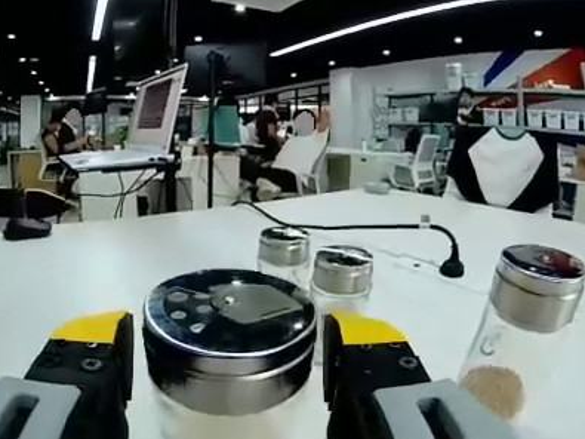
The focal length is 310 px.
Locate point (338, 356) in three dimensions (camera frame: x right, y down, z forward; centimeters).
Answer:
(1.5, 4.2, 8.8)

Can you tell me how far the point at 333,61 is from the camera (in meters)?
5.335

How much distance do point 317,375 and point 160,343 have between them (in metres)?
0.178

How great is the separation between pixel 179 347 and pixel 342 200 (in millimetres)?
841

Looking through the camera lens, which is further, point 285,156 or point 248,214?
point 285,156

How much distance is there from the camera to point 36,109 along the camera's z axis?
3.763 metres

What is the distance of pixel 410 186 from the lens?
3.098 metres

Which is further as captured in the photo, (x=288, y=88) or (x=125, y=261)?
(x=288, y=88)

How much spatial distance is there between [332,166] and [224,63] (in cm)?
217.7

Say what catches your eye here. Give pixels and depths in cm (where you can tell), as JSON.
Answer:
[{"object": "seasoning bottle", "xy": [228, 407], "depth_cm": 7.4}, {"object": "tilted-looking jar", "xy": [520, 328]}]

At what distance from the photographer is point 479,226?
632 mm

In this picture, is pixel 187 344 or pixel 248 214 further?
pixel 248 214

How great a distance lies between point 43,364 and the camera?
0.180 feet

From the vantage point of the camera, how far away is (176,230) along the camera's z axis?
0.545m

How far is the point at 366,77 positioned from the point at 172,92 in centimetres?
546.9

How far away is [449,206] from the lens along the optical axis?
841 mm

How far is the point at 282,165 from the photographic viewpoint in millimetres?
2777

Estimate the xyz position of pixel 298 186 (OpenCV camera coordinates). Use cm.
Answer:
(4.9, -26.6, 251.1)
